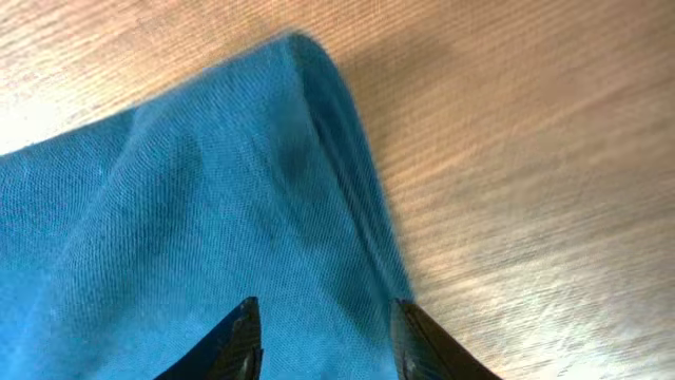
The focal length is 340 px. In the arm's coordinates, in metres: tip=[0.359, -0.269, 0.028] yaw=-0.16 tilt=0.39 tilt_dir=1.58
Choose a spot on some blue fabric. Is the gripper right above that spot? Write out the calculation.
Blue fabric: at (197, 205)
Spot straight below the gripper: (341, 276)
Error right in the picture: about -0.057 m
Error up in the picture: about 0.026 m
Picture right, in the arm's axes = (cos(yaw), sin(yaw)) = (cos(-0.16), sin(-0.16)) = (0.987, -0.159)
Picture up, in the arm's axes = (-sin(yaw), cos(yaw)) = (0.159, 0.987)
Move = error right * picture right + error up * picture up = -0.057 * (0.987, -0.159) + 0.026 * (0.159, 0.987) = (-0.052, 0.035) m
Target = tip + move = (0.359, -0.269) + (-0.052, 0.035) = (0.307, -0.234) m
Length of the move = sqrt((-0.052)^2 + 0.035^2) = 0.063 m
Lined up (within 0.02 m)? 0.063 >= 0.02, so no
